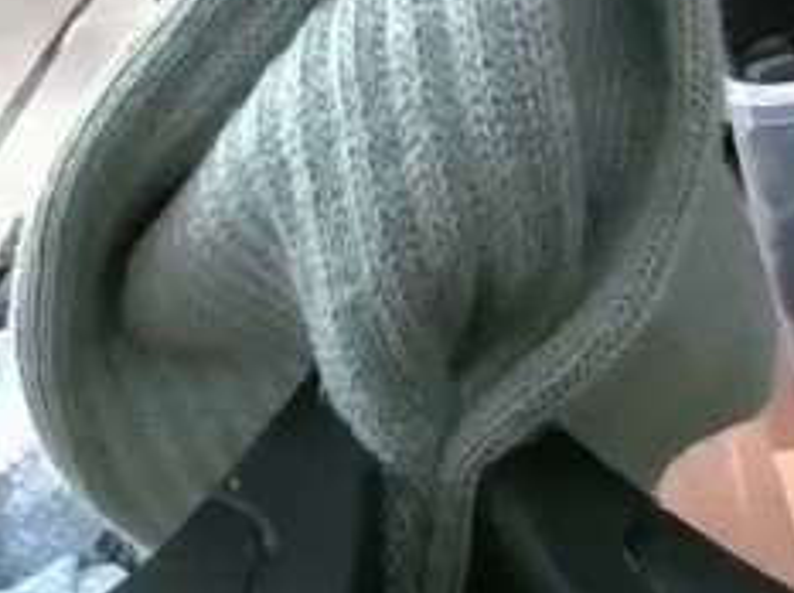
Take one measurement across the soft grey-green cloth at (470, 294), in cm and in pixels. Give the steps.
Actual size ≈ 6.1 cm
Endpoints: (118, 64), (694, 440)
Apparent size = √((694 − 118)² + (440 − 64)²) = 688 px
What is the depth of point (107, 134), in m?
0.097
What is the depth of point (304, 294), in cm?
8.9
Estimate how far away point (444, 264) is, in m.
0.084
